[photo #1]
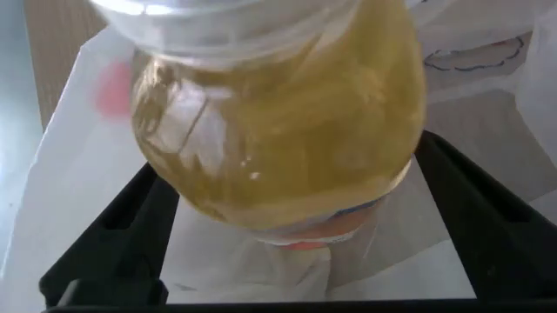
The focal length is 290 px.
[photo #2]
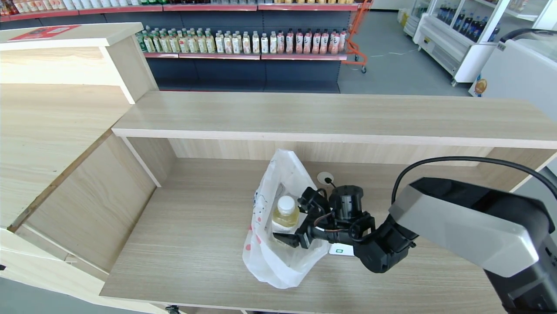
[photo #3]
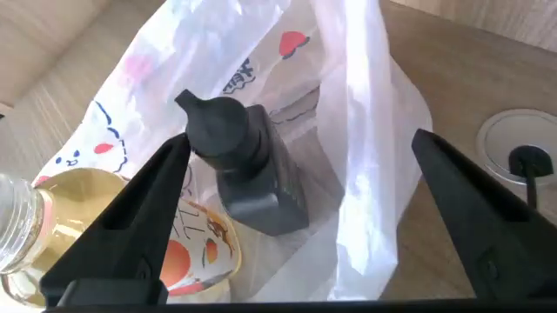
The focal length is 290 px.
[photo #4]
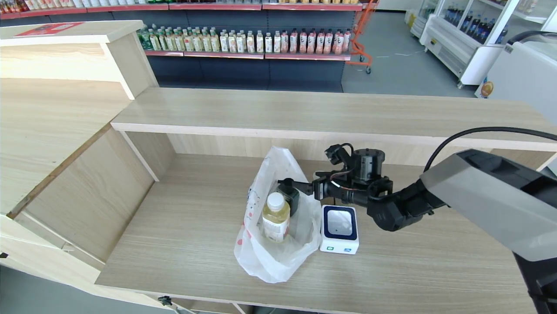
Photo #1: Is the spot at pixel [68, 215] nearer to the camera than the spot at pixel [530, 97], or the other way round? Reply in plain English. Depth-wise, of the spot at pixel [530, 97] and the spot at pixel [68, 215], the nearer is the spot at pixel [530, 97].
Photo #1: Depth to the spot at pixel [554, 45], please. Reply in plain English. The spot at pixel [554, 45] appears at a camera distance of 150 mm.
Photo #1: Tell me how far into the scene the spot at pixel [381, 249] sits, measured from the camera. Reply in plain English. The picture puts the spot at pixel [381, 249] at a depth of 154 mm.
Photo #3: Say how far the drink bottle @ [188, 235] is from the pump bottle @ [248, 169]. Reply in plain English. The real-world distance between the drink bottle @ [188, 235] and the pump bottle @ [248, 169] is approximately 59 mm.
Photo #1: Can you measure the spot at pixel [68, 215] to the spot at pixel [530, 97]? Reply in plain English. Straight-line distance, the spot at pixel [68, 215] to the spot at pixel [530, 97]: 294 mm.
